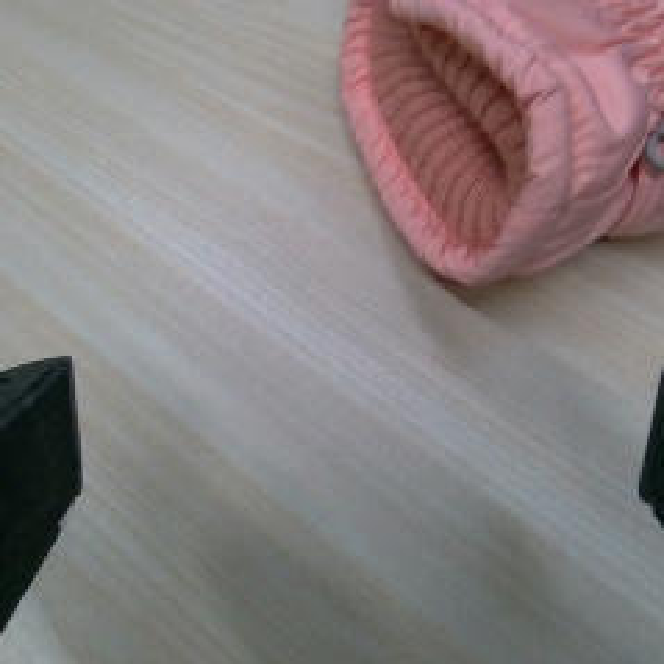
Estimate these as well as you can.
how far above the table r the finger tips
2.4 cm
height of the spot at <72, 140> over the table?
0.0 cm
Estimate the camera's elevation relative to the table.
12.7 cm
